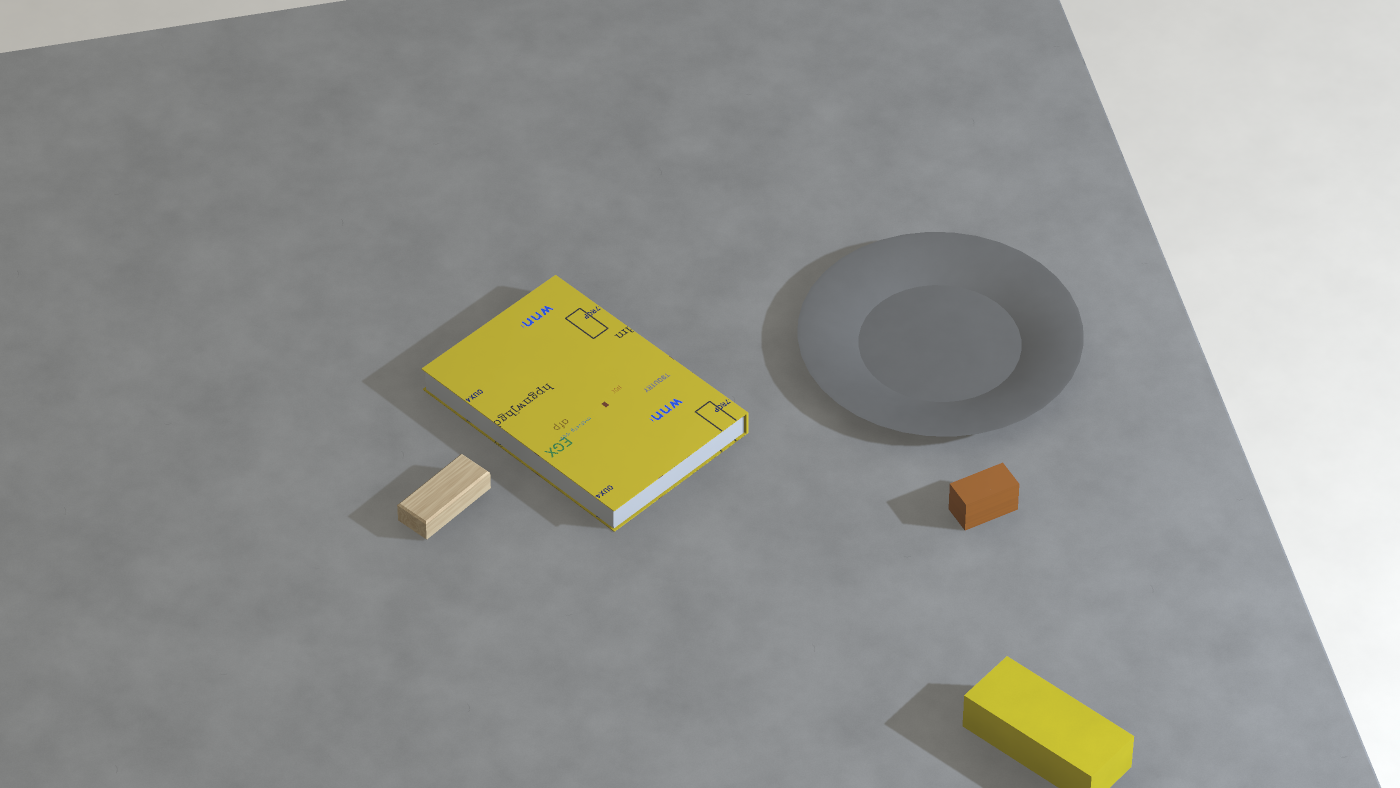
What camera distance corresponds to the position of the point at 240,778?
3635 millimetres

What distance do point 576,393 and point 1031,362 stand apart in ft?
1.09

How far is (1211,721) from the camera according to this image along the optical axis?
3.67 m

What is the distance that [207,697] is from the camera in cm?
368.5

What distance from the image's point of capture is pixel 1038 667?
3.70 metres

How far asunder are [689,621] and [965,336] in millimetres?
337

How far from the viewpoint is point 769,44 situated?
4.14 meters

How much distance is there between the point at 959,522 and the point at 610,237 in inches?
14.95

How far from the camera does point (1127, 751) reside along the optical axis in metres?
3.62

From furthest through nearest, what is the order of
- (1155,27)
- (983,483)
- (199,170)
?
1. (1155,27)
2. (199,170)
3. (983,483)

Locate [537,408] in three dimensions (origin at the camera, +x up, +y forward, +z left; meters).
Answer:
(-0.010, 3.842, 0.116)

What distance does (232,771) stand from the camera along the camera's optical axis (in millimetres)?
3640

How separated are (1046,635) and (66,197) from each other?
2.737ft

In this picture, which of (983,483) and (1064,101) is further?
(1064,101)

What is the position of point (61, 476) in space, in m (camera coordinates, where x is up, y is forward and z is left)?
(-0.059, 3.827, 0.453)

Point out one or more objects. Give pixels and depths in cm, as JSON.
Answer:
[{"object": "plate", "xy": [940, 334], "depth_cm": 391.8}]

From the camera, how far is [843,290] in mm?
3939
